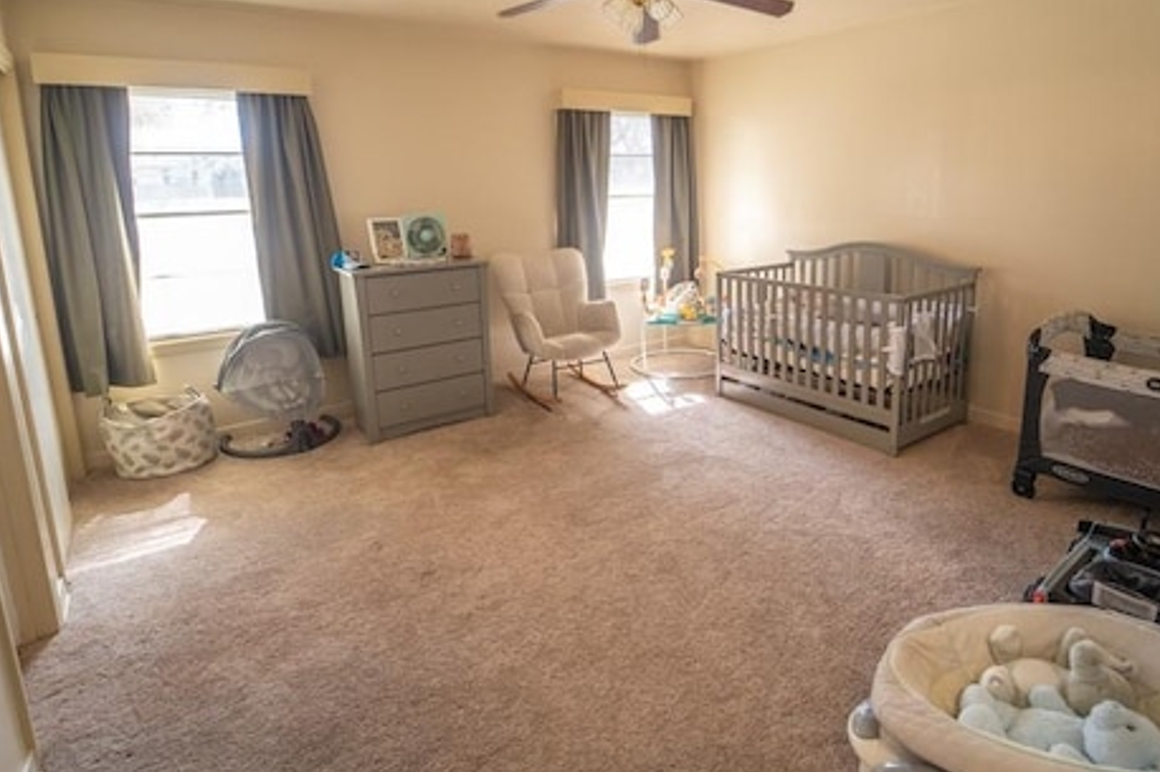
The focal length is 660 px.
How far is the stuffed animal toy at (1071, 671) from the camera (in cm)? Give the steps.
Endpoints: (978, 676), (1136, 700)
Actual span ~ 35.2 cm
Span in the image = sqrt((1136 - 978)**2 + (700 - 676)**2) = 160 px
Distance from the camera = focal length * actual span / span in the image = 660 * 35.2 / 160 = 145.2 cm
